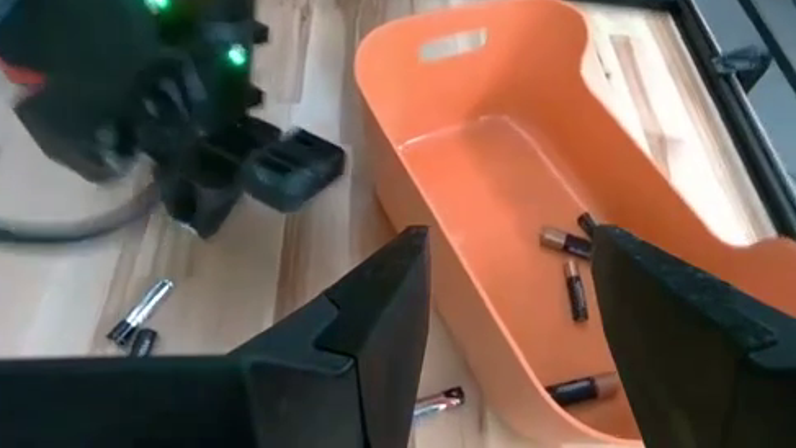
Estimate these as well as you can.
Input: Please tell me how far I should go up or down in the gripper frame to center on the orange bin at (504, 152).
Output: Down 9.7 cm
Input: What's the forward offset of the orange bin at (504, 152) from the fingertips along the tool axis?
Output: About 32.0 cm
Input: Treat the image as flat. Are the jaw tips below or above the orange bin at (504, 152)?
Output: Below
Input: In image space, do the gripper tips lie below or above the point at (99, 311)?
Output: Above
